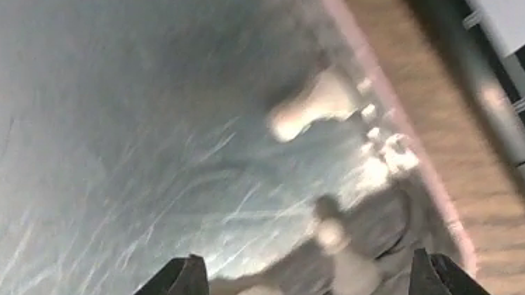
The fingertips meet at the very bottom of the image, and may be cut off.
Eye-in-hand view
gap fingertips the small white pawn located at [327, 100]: 7.3 cm.
